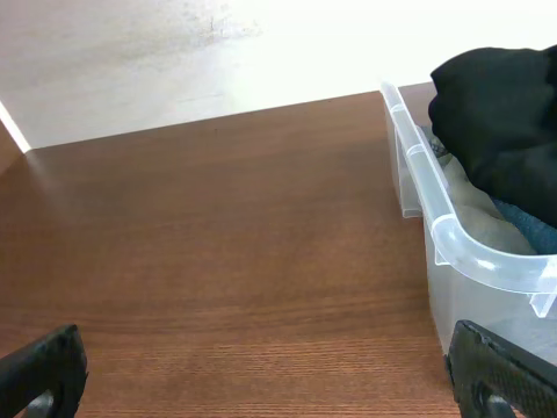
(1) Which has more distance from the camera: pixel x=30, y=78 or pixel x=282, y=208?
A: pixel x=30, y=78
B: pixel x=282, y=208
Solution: A
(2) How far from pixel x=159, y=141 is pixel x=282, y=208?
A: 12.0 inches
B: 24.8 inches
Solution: A
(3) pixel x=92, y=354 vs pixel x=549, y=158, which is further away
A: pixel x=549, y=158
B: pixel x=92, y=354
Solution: B
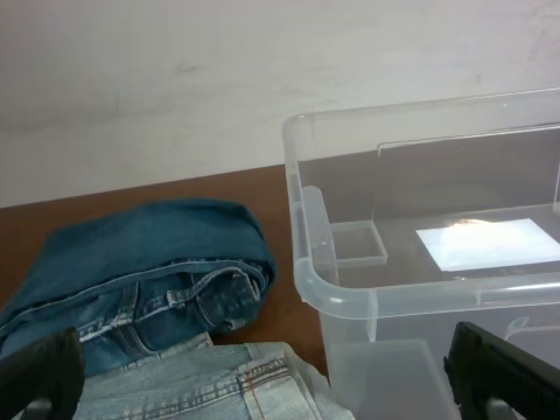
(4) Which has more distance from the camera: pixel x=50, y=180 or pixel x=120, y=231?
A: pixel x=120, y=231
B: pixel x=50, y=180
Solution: B
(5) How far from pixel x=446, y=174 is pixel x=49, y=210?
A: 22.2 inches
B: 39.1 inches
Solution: A
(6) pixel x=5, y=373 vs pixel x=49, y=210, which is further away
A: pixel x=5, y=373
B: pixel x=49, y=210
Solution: B
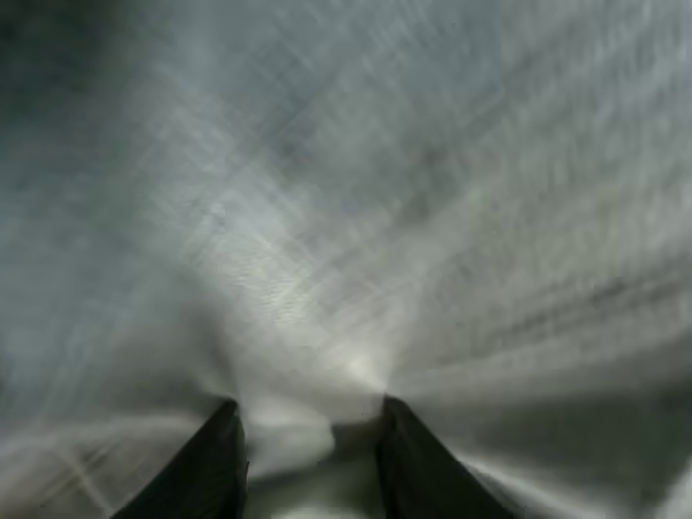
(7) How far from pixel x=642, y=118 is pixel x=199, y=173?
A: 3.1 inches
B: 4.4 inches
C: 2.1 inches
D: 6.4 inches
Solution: A
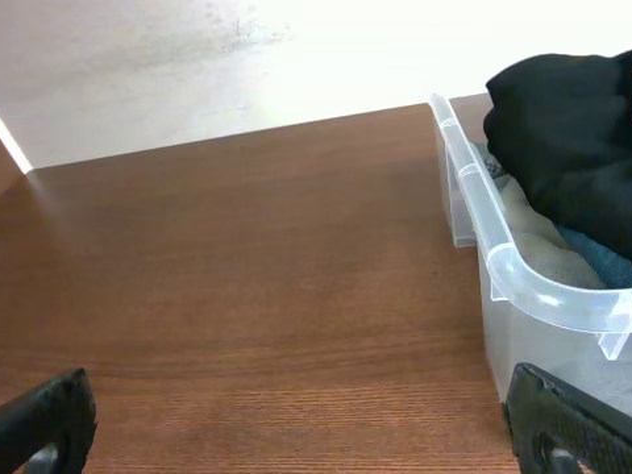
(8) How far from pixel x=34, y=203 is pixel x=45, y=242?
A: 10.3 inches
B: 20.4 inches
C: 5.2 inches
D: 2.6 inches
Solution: C
